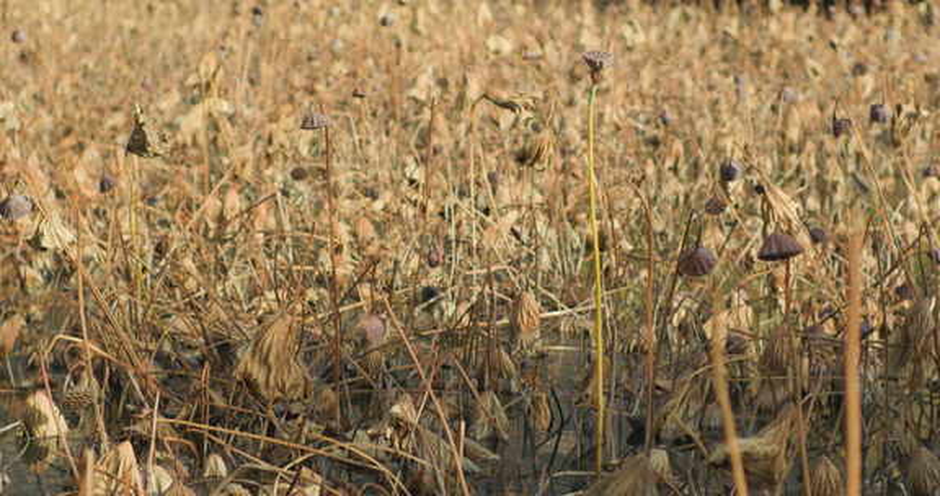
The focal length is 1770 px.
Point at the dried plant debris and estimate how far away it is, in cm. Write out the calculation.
Position in the image: (274, 361)
Opposite edges: (273, 320), (278, 398)
Size in pixels = √((278 - 273)² + (398 - 320)²) = 78 px
True size ≈ 20.4 cm
Depth = focal length × true size / size in pixels = 1770 × 20.4 / 78 = 462.9 cm
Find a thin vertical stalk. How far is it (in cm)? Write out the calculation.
Position in the image: (598, 289)
Opposite edges: (591, 87), (598, 472)
Size in pixels = √((598 - 591)² + (472 - 87)²) = 385 px
True size ≈ 104.8 cm
Depth = focal length × true size / size in pixels = 1770 × 104.8 / 385 = 481.8 cm
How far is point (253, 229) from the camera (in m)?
6.957
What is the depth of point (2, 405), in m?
5.915
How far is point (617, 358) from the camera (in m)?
6.044
